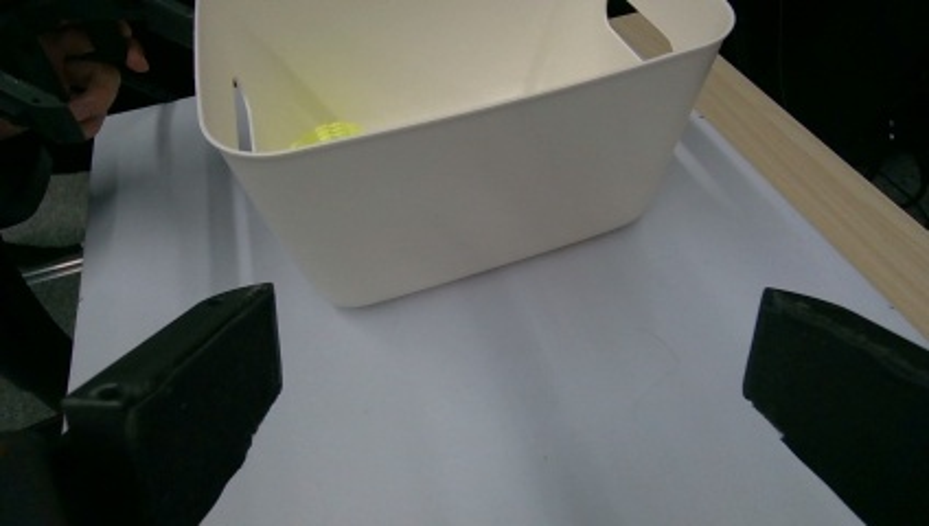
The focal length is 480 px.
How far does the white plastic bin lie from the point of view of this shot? 20.2 centimetres
